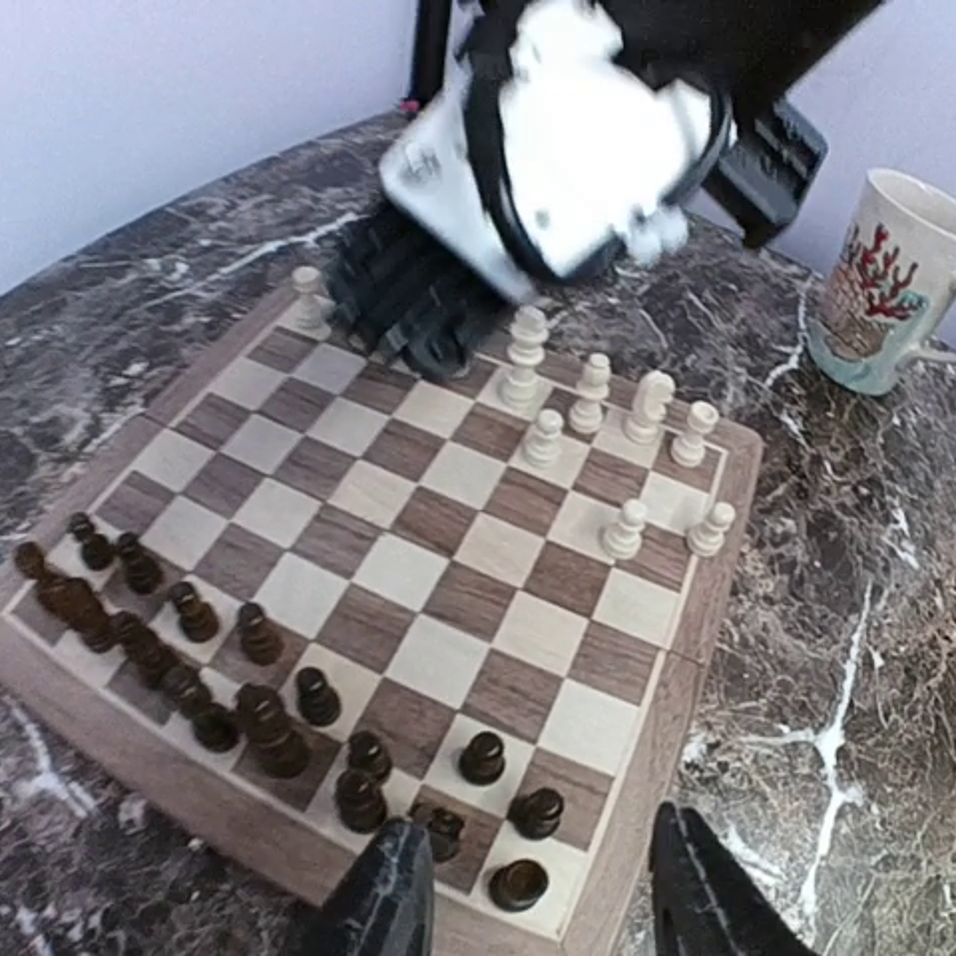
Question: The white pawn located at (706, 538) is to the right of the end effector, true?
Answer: yes

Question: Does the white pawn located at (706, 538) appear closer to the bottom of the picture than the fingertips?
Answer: no

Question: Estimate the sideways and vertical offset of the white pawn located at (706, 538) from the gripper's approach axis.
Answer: 7.4 cm right, then 5.3 cm down

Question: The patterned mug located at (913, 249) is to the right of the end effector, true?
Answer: yes

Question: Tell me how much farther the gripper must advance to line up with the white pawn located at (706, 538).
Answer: approx. 19.2 cm

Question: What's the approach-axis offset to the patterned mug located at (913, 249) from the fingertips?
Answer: approx. 31.5 cm

